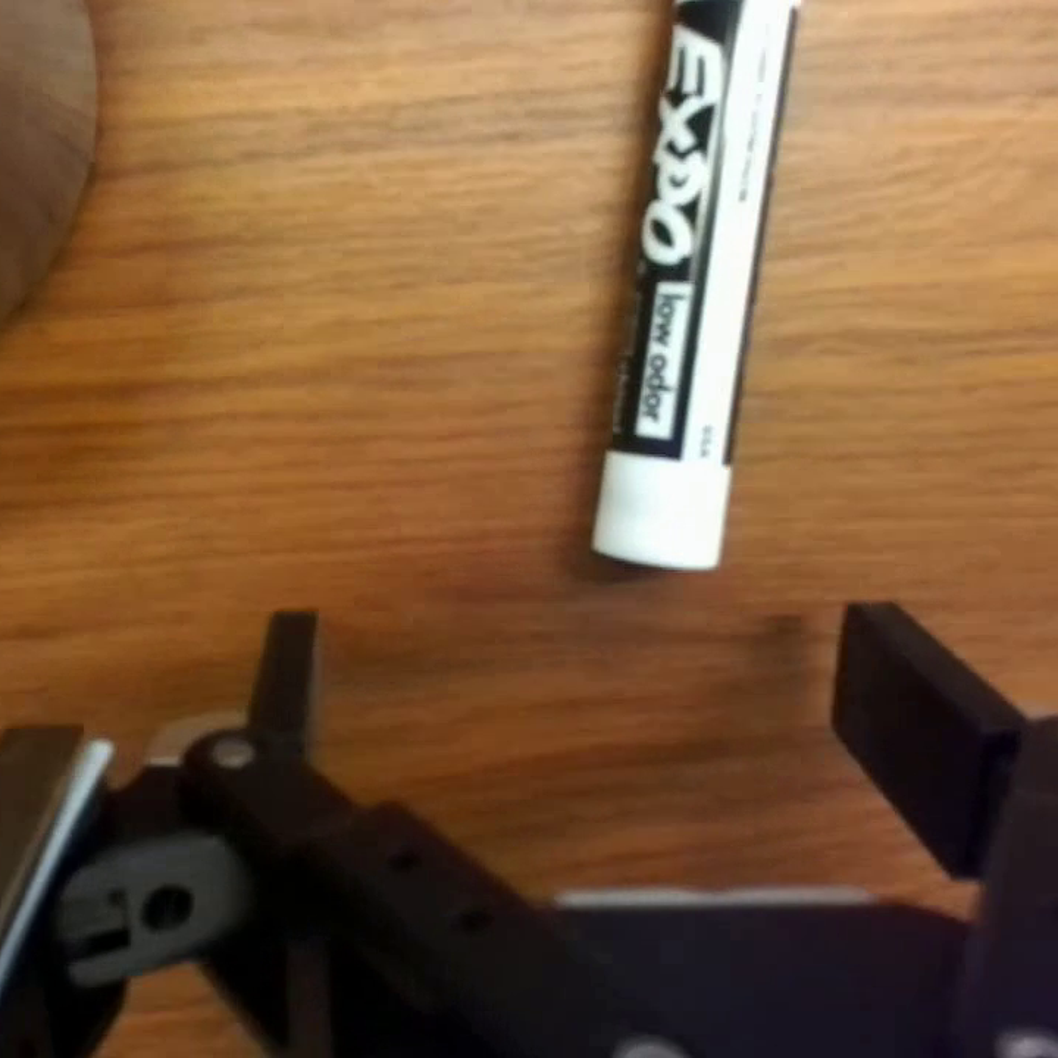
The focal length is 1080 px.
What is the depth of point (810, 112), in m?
0.17
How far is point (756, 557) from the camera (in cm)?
17.9
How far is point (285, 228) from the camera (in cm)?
17.0
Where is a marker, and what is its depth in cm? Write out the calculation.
Location: (711, 262)
Opposite edges: (640, 270), (754, 287)
Size in the image = √((754 − 640)² + (287 − 270)²) = 115 px
True size ≈ 1.7 cm
Distance from the camera = focal length × true size / size in the image = 1080 × 1.7 / 115 = 16.0 cm
